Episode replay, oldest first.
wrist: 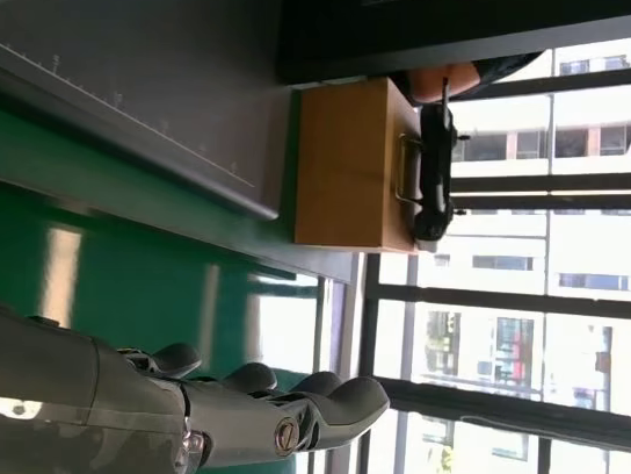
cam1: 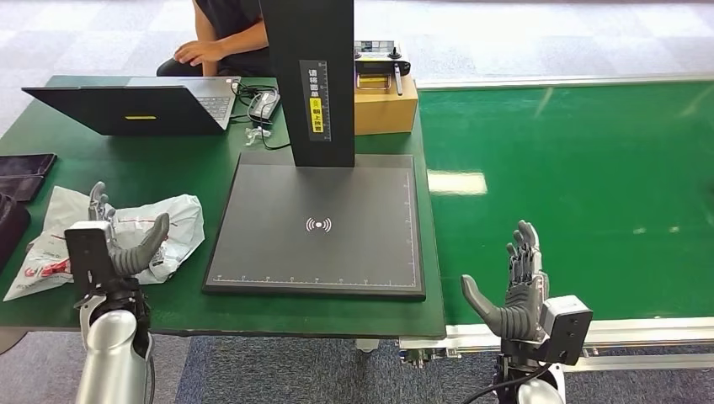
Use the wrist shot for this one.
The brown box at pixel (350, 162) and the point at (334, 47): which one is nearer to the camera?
the point at (334, 47)

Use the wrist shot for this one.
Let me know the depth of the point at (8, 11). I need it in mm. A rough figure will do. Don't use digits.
two hundred fifty-six millimetres

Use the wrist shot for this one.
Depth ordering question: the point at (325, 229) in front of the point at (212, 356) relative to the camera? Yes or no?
no

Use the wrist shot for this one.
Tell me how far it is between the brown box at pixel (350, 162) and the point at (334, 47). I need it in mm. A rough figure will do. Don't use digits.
one hundred seventy-six millimetres

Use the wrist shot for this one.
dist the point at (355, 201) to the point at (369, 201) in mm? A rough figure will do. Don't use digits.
eighteen millimetres

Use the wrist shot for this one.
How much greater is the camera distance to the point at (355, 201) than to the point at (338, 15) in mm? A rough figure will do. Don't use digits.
one hundred forty-seven millimetres

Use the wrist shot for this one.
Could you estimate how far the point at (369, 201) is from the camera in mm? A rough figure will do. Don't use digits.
six hundred fifty-six millimetres

